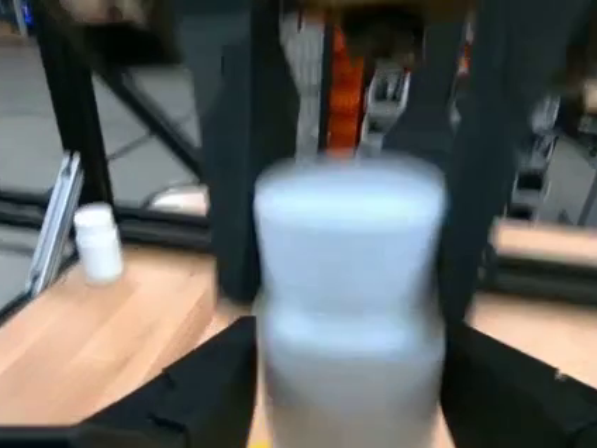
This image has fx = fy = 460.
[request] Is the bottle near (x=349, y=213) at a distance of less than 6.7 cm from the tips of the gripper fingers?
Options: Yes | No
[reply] Yes
